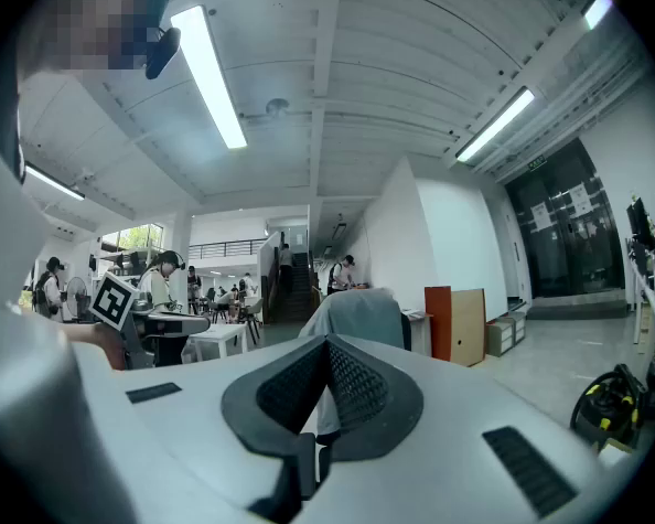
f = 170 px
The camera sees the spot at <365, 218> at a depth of 386 cm.
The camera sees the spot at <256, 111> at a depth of 125 cm.
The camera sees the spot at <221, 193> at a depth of 257 cm.
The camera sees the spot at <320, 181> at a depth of 266 cm.
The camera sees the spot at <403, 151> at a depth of 201 cm.
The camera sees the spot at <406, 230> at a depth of 231 cm.
